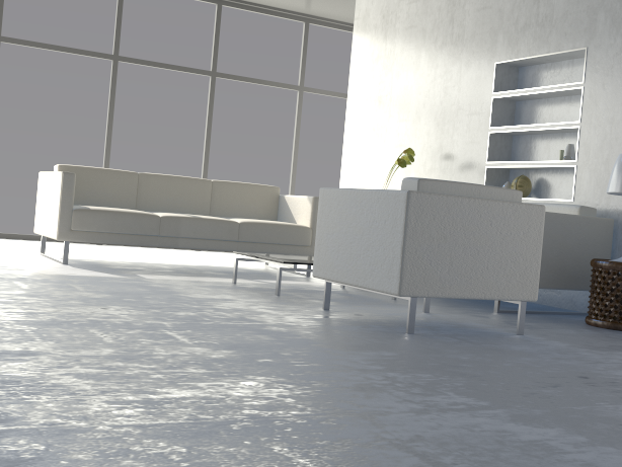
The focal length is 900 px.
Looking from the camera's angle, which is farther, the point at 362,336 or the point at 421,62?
the point at 421,62

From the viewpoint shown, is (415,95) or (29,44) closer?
(415,95)

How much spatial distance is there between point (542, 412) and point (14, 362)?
4.60 ft

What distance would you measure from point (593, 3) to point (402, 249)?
2827 mm

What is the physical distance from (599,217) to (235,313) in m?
2.44

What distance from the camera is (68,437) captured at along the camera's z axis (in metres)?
1.74

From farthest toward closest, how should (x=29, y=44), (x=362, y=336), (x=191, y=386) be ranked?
(x=29, y=44)
(x=362, y=336)
(x=191, y=386)

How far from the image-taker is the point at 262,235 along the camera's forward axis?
6.43 m

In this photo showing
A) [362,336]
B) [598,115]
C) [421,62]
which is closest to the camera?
[362,336]

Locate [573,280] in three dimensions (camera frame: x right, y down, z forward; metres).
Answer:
(1.53, 0.27, 5.15)

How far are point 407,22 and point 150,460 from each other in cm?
641

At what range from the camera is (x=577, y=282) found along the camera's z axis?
5.16 meters

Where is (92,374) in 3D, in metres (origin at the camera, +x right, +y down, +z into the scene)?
(-0.56, 0.36, 2.36)

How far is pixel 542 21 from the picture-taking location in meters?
6.01

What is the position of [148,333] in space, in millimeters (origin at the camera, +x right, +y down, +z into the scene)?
(-560, 346, 3149)

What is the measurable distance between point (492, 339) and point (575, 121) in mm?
2719

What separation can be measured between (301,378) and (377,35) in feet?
19.4

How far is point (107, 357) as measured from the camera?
2634 mm

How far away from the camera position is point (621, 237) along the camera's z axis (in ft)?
17.2

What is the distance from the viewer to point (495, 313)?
4.94 m

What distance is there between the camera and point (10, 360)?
247 centimetres

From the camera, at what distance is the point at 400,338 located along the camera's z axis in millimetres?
3546

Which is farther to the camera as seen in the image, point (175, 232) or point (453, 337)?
point (175, 232)
